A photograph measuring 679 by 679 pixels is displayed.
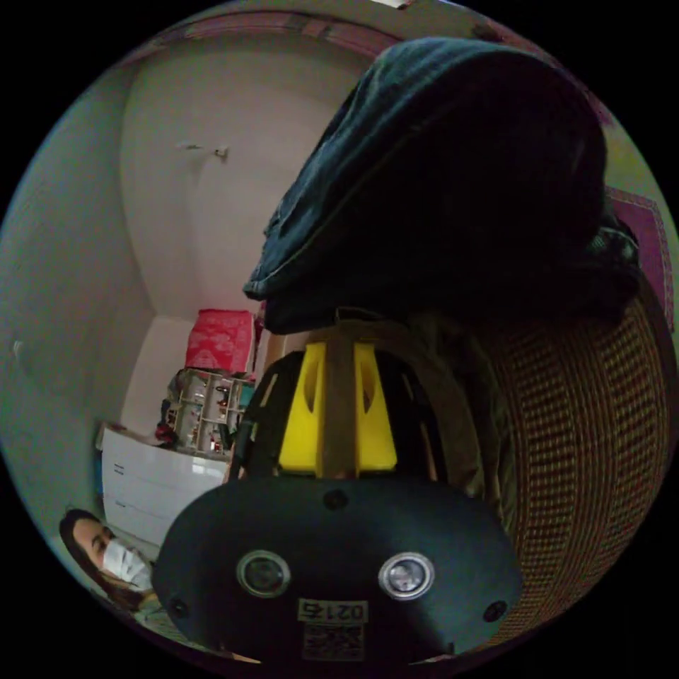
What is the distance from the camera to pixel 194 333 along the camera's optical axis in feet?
8.58

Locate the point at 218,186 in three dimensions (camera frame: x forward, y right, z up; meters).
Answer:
(1.244, -1.101, 1.426)

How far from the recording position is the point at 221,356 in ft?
8.69

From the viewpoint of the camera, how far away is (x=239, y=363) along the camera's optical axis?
2704 millimetres

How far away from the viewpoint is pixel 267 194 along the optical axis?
4.663 feet

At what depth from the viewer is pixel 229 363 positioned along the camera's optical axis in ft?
8.72

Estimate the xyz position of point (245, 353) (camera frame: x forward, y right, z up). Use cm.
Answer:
(276.9, -142.3, -10.8)

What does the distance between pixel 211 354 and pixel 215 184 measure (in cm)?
224.5

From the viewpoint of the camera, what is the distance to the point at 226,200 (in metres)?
1.39

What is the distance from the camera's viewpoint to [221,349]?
2674 mm

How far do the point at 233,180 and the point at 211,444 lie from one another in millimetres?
3375

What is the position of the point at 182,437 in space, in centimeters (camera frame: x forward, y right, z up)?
(220.3, -235.4, -134.6)

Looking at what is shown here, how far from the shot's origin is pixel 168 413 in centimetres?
218.0

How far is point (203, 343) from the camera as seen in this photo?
103.04 inches
